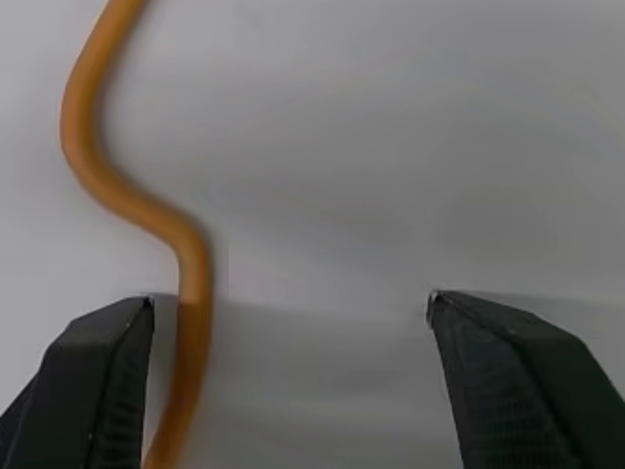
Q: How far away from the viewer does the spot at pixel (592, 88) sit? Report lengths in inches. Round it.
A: About 5 in.
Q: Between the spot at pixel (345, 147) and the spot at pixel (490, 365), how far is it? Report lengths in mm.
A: ~42 mm
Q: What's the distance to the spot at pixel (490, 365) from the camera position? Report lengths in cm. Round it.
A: Somewhere near 8 cm.
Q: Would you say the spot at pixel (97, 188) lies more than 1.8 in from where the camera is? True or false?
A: True.
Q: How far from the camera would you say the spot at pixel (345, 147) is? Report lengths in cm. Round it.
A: That's 11 cm.
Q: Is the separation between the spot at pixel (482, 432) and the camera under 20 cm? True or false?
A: True.
